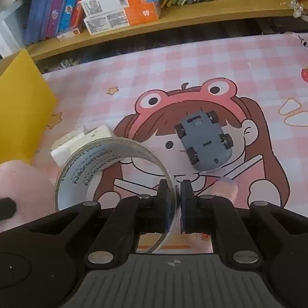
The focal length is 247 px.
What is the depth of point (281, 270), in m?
0.046
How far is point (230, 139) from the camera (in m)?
0.223
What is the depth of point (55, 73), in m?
0.475
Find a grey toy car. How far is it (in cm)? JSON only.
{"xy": [204, 138], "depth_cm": 22.9}
